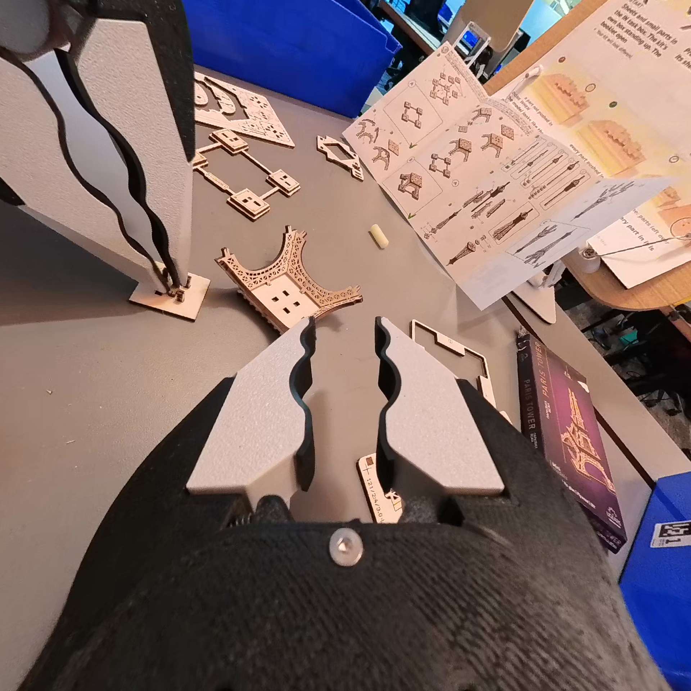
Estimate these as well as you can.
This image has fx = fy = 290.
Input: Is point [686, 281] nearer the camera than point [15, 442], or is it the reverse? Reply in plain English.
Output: Of point [686, 281] and point [15, 442], the camera is closer to point [15, 442].
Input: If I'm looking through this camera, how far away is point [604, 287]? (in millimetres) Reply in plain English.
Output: Along the camera's viewing axis, point [604, 287] is 295 mm out.
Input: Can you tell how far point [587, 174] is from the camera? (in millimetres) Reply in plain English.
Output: Point [587, 174] has a depth from the camera of 291 mm.
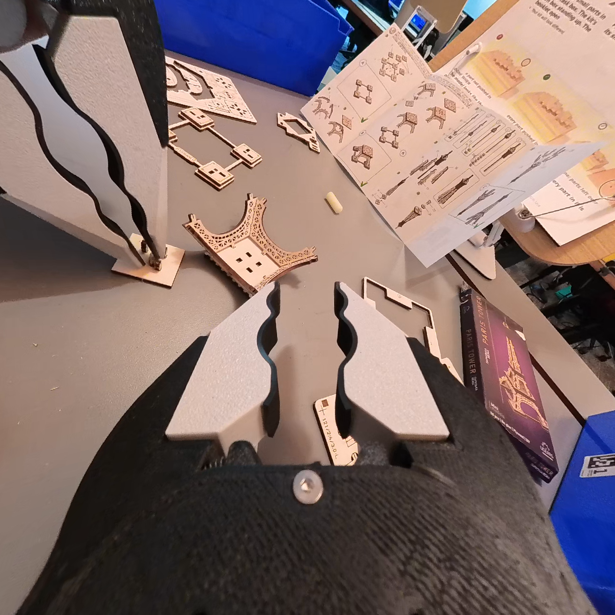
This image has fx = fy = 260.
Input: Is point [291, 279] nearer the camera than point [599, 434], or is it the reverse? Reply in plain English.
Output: Of point [291, 279] and point [599, 434], the camera is closer to point [291, 279].
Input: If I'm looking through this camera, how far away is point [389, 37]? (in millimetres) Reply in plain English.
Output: Along the camera's viewing axis, point [389, 37] is 353 mm out.
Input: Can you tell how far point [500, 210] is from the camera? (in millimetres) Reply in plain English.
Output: Point [500, 210] has a depth from the camera of 247 mm.
